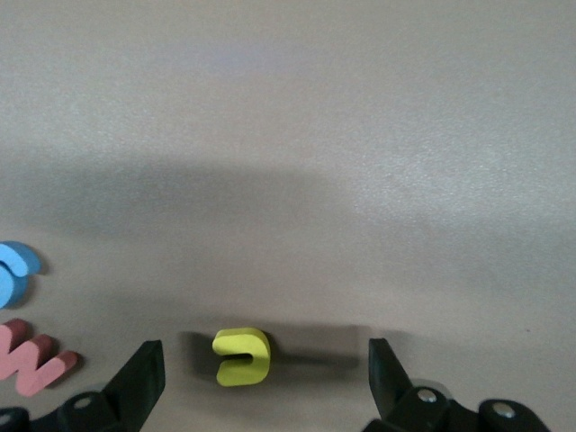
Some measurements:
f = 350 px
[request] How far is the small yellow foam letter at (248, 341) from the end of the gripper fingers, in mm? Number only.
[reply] 16
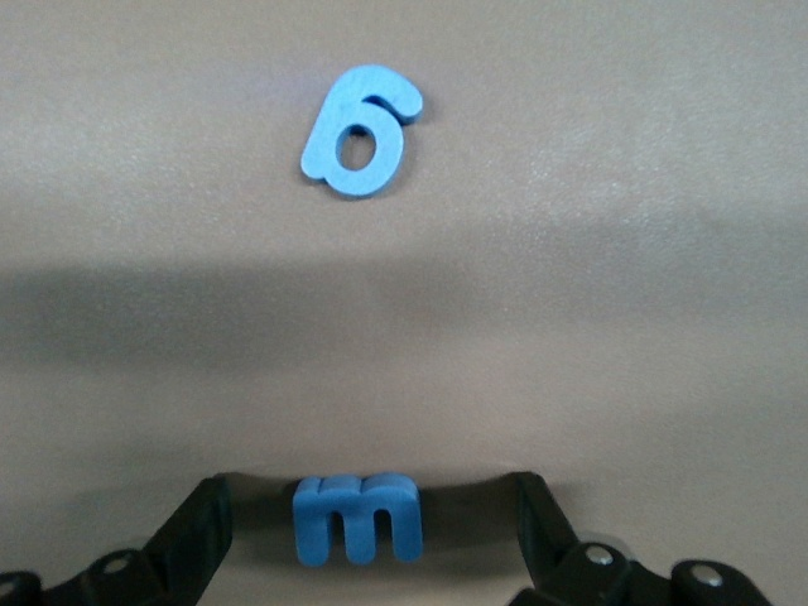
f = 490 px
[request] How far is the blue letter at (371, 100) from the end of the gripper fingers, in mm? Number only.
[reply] 119
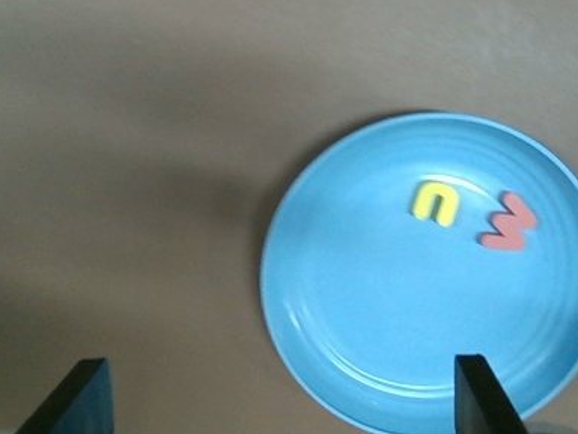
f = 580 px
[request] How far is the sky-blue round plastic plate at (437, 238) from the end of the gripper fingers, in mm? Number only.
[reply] 200
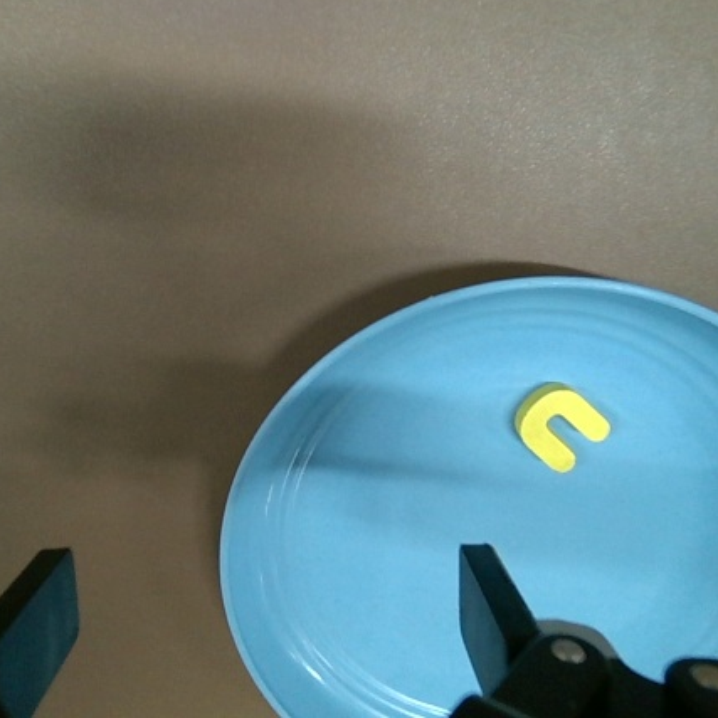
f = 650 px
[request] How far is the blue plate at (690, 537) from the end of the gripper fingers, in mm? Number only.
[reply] 149
